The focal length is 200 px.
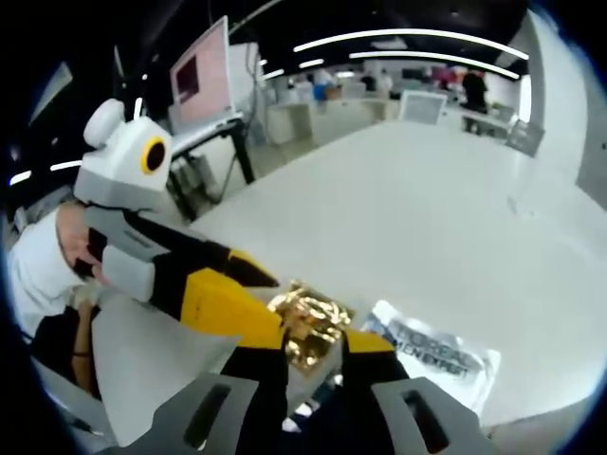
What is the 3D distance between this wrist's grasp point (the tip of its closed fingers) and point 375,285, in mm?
54

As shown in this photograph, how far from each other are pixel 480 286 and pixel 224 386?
202 millimetres

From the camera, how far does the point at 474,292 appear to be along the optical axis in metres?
0.133

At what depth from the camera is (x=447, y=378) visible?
0.286ft

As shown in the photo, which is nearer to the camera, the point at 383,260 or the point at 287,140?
the point at 383,260

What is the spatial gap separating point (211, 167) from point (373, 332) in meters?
1.592

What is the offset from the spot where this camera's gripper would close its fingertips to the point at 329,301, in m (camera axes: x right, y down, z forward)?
(0.000, -0.003, 0.027)

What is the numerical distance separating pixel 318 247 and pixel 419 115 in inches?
62.64

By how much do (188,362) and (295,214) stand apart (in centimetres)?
21.3

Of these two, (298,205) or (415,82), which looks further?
(415,82)

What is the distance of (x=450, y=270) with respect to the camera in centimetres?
15.7

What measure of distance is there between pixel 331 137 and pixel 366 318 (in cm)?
263.2

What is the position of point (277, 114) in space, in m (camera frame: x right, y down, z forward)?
(-0.615, -1.953, 2.739)

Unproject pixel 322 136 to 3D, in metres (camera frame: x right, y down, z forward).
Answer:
(0.092, -1.325, 2.442)

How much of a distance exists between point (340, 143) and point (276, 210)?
1.075 feet

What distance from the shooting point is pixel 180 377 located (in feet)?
0.363

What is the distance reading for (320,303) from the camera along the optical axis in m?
0.153

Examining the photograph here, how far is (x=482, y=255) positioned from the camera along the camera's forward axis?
0.160m

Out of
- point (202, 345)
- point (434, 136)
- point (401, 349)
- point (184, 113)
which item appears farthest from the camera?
point (434, 136)

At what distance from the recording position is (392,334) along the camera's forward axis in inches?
4.87

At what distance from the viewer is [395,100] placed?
1.750m

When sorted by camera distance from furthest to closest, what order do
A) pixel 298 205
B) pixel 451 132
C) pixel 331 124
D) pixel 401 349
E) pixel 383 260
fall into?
1. pixel 331 124
2. pixel 451 132
3. pixel 298 205
4. pixel 383 260
5. pixel 401 349

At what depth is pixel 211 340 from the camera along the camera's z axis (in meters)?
0.140

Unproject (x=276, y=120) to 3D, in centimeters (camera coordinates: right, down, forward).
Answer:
(-63.8, -187.2, 282.1)

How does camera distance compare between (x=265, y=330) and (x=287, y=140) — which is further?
(x=287, y=140)

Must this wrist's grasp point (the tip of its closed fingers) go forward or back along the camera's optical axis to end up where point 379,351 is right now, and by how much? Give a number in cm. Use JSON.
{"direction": "back", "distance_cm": 5.5}

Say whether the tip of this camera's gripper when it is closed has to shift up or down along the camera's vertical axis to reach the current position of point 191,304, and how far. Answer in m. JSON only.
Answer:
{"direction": "up", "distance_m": 0.025}
